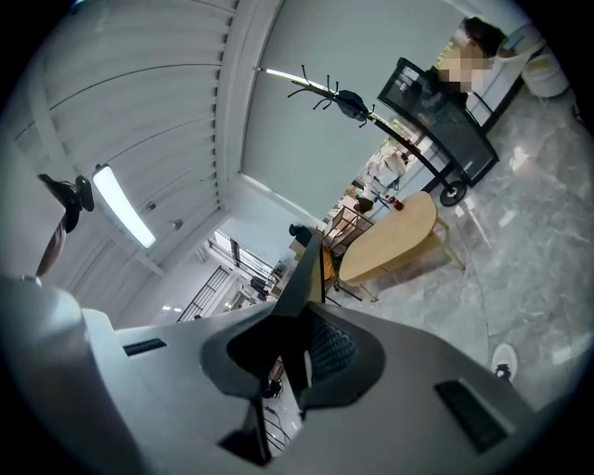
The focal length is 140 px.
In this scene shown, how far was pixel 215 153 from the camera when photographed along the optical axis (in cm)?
197.5

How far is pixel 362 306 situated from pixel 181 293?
6523mm

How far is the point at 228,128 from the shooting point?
167.0 centimetres

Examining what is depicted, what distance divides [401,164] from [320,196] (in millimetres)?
1216

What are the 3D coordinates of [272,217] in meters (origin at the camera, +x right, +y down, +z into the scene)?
(-0.495, -0.348, 2.666)

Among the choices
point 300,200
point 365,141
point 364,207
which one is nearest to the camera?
point 365,141

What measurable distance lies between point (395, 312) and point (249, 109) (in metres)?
2.92

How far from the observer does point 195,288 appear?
4.86m

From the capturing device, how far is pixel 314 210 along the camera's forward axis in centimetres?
239.6

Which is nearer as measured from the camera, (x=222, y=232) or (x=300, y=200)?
(x=300, y=200)

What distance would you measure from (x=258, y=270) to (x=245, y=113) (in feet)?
15.53

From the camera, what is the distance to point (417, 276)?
0.92 m

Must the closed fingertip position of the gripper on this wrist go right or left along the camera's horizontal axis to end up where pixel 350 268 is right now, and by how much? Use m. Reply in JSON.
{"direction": "right", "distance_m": 0.469}

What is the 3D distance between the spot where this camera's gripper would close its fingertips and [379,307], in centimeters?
140.0

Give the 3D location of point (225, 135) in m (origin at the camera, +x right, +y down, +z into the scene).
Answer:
(-1.096, -1.500, 1.707)

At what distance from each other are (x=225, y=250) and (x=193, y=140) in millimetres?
4512

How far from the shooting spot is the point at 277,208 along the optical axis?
7.983 ft

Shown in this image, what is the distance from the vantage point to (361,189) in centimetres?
175.1

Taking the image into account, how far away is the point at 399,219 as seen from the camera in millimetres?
873

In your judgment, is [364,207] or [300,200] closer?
[364,207]

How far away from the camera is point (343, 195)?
230.3 cm

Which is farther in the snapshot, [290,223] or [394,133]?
[290,223]

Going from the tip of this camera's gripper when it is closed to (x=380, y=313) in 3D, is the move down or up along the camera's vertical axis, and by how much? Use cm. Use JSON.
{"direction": "down", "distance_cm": 64.3}

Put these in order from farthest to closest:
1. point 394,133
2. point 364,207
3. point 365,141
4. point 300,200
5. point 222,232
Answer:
point 222,232 > point 300,200 > point 364,207 > point 365,141 > point 394,133

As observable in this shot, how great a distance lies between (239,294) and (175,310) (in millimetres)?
2859

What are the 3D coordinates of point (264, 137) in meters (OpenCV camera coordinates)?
(-0.490, -1.452, 1.805)

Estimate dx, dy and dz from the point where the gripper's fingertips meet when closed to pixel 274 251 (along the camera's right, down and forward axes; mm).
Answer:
(-607, 369, 3461)
